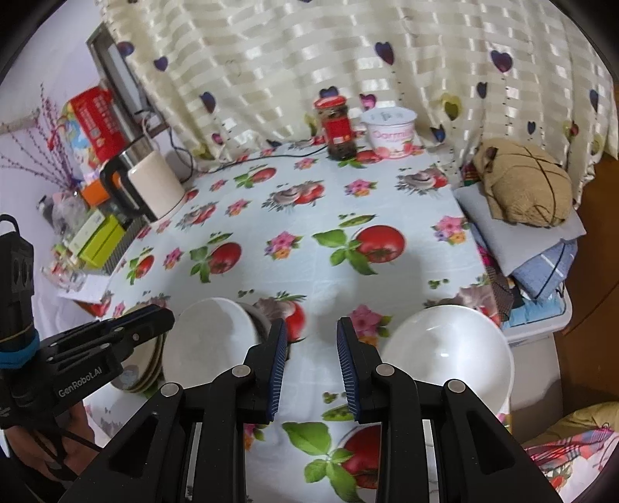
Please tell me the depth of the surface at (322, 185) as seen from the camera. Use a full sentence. Measured from the camera, the surface at (322, 185) is 16.7 inches away.
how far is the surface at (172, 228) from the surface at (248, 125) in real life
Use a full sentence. The direct distance between the surface at (248, 125) and the surface at (172, 228) works out to 12.8 inches.
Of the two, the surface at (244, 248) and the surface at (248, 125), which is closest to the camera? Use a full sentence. In the comparison between the surface at (244, 248) and the surface at (248, 125), the closer to the camera is the surface at (244, 248).
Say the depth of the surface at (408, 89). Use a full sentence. The surface at (408, 89) appears at a camera distance of 15.3 inches.
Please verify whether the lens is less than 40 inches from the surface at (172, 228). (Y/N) Y.
